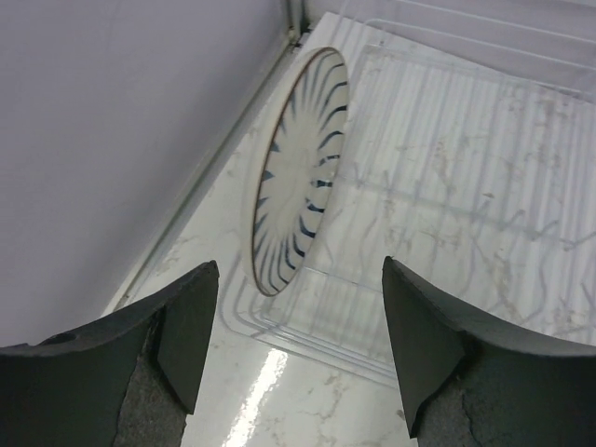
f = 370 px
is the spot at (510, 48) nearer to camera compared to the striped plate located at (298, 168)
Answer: no
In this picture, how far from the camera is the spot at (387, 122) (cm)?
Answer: 44.4
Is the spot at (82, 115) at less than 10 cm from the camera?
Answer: no
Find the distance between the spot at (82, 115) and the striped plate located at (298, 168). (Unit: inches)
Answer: 7.2
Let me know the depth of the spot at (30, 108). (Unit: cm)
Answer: 25.6
